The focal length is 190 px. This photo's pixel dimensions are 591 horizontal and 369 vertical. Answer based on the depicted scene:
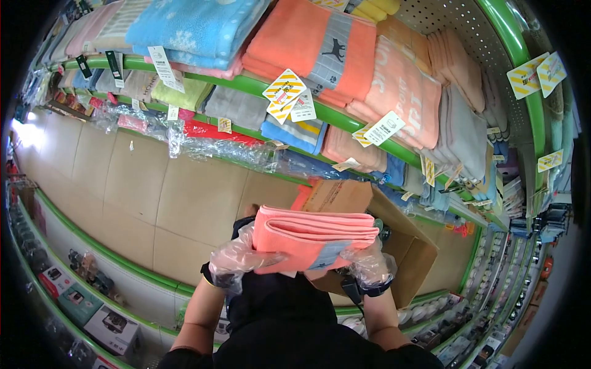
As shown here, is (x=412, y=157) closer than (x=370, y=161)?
Yes

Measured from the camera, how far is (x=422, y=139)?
0.954ft

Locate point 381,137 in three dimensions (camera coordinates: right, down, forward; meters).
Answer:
(0.147, -0.076, 0.300)

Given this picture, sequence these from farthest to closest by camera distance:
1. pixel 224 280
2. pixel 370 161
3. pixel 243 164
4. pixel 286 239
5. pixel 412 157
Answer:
pixel 243 164 → pixel 370 161 → pixel 412 157 → pixel 224 280 → pixel 286 239

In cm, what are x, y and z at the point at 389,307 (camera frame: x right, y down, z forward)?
(20.0, 27.3, 30.5)

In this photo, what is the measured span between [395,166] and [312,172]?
15.37 inches

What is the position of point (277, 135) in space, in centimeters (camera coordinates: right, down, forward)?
(-5.6, -13.3, 54.2)

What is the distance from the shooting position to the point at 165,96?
0.427 metres

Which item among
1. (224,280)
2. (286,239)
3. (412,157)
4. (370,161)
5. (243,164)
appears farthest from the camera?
(243,164)

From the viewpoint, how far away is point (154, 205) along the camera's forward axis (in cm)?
106.7

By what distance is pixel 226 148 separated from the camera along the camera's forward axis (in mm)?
795

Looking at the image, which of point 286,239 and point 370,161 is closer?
point 286,239

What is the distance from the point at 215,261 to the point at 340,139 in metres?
0.427

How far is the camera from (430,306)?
5.150 feet

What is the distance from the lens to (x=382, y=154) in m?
0.546

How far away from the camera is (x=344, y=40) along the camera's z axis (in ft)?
0.795

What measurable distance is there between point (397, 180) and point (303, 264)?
562mm

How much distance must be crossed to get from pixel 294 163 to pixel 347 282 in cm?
61.4

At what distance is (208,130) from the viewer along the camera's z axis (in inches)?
28.56

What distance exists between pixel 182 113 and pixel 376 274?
681 mm

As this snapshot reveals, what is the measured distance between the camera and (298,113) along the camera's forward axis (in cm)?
28.1

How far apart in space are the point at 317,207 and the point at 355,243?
0.487 m
